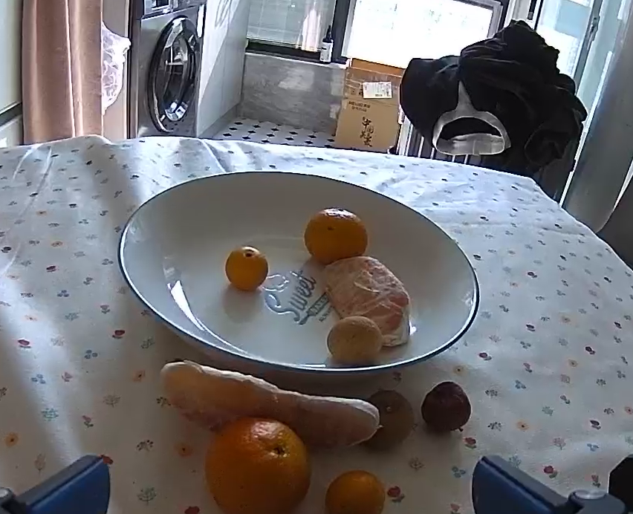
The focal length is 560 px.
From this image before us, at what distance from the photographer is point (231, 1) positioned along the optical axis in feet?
7.613

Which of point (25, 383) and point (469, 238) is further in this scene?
point (469, 238)

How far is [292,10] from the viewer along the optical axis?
2730 millimetres

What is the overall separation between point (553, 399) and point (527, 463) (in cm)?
6.0

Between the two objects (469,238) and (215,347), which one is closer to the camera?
(215,347)

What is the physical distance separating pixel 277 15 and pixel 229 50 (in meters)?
0.459

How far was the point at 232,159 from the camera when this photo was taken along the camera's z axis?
510mm

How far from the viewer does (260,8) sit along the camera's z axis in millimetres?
2745

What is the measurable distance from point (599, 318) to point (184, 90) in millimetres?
1906

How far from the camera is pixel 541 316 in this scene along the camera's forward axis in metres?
0.369

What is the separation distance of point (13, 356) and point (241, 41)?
8.667ft

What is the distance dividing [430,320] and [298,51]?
2785 millimetres

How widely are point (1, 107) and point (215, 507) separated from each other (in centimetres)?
111.3

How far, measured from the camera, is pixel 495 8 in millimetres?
2516

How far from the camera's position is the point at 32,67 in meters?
1.054

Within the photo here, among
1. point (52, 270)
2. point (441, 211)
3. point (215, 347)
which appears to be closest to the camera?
point (215, 347)

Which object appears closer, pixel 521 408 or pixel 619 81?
pixel 521 408

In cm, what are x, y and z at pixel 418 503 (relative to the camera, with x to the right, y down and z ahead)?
(4.6, 10.8, 22.4)

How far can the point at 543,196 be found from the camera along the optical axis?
1.937 ft

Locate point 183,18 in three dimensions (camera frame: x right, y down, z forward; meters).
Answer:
(-0.462, -0.865, 1.812)

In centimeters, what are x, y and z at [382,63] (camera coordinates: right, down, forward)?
(34.5, -101.7, 275.7)

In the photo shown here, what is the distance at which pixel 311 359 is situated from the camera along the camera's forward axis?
0.944 feet

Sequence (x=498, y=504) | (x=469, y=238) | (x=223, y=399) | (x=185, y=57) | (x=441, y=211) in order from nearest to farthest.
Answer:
(x=498, y=504) → (x=223, y=399) → (x=469, y=238) → (x=441, y=211) → (x=185, y=57)
